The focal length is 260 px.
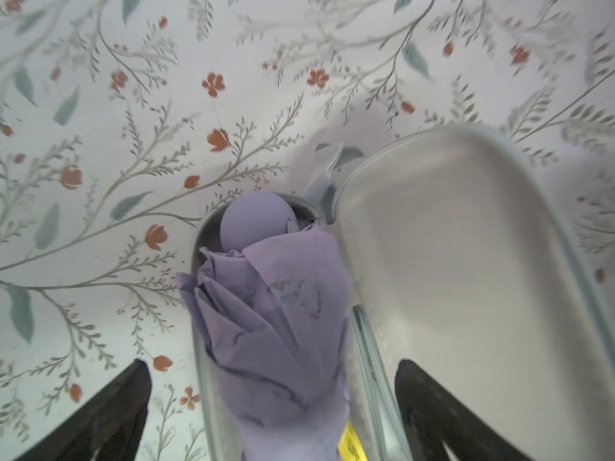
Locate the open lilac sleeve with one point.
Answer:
(282,330)

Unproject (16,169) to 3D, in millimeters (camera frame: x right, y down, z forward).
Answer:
(-198, -39, 154)

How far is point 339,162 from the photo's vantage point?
6.38 inches

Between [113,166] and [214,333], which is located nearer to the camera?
[214,333]

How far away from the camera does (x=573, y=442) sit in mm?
149

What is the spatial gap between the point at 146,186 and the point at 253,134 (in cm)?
7.6

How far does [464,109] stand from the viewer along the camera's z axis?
168 mm

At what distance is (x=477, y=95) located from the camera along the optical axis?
0.169m

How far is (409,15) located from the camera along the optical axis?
0.174m

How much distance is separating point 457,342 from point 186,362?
15.4 cm

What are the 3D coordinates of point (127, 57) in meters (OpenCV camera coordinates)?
(-0.125, -0.113, 0.165)

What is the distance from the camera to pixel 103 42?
166mm

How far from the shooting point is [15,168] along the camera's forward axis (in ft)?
0.505

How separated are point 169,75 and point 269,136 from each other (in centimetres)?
8.1

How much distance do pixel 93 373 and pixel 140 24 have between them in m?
0.219

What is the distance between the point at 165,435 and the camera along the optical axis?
0.461ft

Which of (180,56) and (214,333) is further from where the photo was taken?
(180,56)

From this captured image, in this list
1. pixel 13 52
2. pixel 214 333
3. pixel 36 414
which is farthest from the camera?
pixel 13 52
